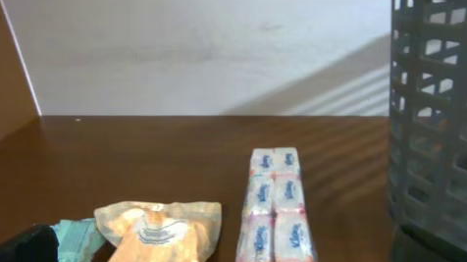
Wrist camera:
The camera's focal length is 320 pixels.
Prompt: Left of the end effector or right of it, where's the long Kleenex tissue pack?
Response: Relative to the gripper, the long Kleenex tissue pack is on the right.

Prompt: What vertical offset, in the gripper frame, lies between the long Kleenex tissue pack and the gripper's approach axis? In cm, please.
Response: Viewed through the wrist-mounted camera, the long Kleenex tissue pack is displaced vertically from the gripper's boresight by 12.2 cm down.

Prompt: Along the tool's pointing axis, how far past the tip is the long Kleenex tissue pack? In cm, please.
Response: Counting only the direction the gripper points, the long Kleenex tissue pack is ahead of the jaw tips by 9.9 cm.

